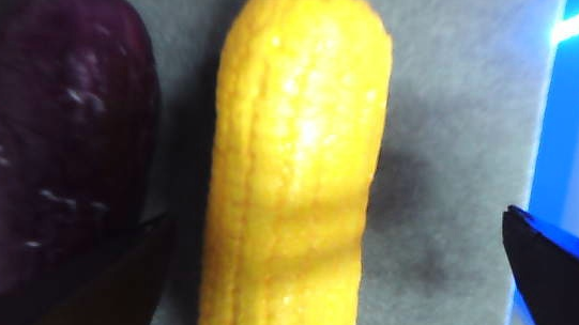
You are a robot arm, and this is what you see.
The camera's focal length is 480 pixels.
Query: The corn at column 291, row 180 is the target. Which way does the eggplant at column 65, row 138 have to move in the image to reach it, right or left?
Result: right
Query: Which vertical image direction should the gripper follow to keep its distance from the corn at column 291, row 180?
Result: down
